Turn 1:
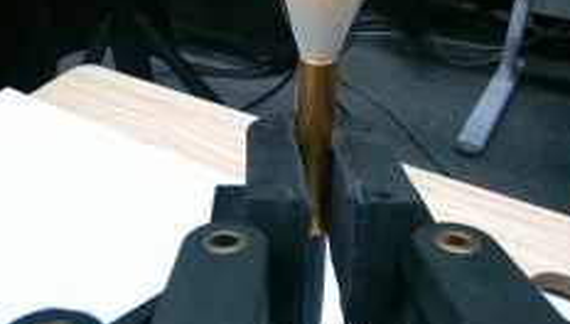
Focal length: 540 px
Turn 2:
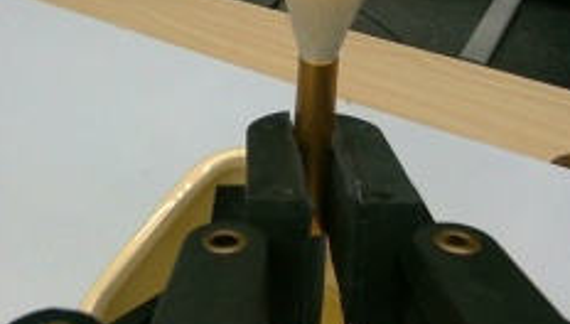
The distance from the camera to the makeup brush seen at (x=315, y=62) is 0.09 m.
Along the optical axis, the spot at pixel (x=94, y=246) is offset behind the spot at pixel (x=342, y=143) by 0.19 m.
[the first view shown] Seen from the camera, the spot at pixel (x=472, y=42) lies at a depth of 1.89 m.
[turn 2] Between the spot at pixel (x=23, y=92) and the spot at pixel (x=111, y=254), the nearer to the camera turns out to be the spot at pixel (x=111, y=254).
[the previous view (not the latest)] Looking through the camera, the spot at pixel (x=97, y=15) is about 1.59 m away.
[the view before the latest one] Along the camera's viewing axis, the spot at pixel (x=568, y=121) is 1.53 m out.
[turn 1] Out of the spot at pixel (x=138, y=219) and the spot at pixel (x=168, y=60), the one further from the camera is the spot at pixel (x=168, y=60).
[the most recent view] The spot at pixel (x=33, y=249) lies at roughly 0.28 m from the camera.
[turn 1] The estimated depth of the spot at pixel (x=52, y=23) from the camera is 1.62 m.
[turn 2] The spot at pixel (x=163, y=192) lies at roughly 0.30 m from the camera.
